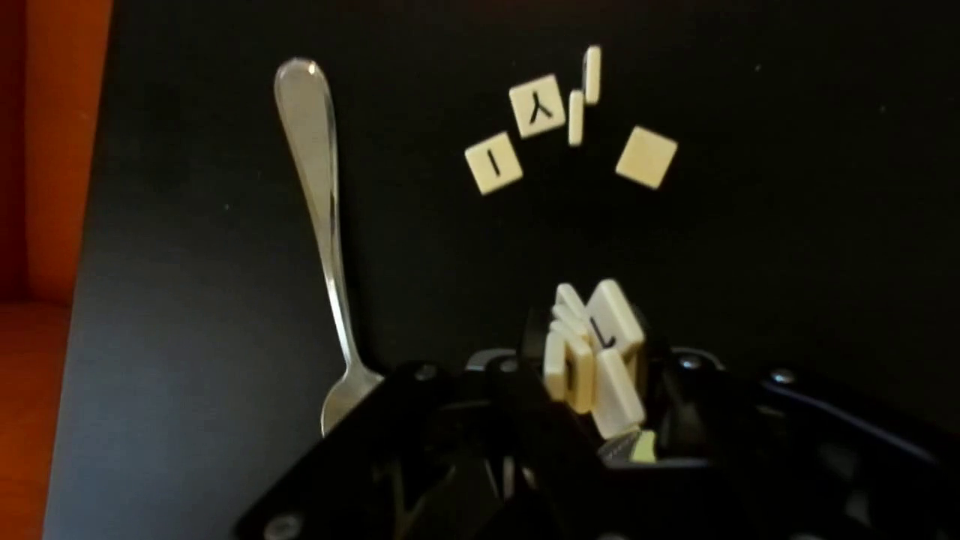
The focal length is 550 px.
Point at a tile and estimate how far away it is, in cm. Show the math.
Position in the image: (535, 96)
Edge pixels: (530, 82), (546, 130)
Apparent span = √((546 - 530)² + (130 - 82)²) = 51 px
Actual span ≈ 2.0 cm
Depth = focal length · actual span / apparent span = 550 · 2.0 / 51 = 21.6 cm
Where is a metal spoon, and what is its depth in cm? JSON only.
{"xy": [301, 91], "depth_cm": 22.7}
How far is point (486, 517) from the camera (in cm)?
26.7
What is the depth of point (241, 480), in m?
0.276
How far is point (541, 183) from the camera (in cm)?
22.9
